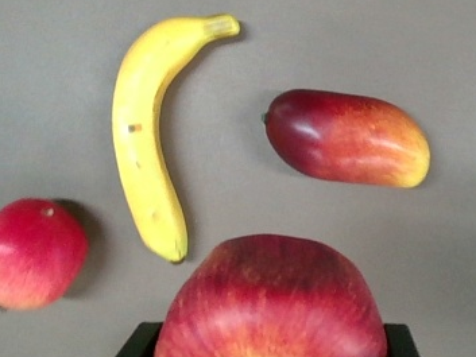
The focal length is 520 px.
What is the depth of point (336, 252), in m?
0.162
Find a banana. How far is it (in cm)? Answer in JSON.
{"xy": [167, 46], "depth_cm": 37.8}
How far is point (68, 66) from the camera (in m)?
0.415
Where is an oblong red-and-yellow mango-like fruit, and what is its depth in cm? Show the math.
Pixel: (335, 136)
Edge pixels: (266, 128), (428, 147)
Size in pixels = √((428 - 266)² + (147 - 128)²) = 163 px
Actual size ≈ 11.6 cm
Depth = focal length · actual size / size in pixels = 520 · 11.6 / 163 = 37.0 cm
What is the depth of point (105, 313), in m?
0.424
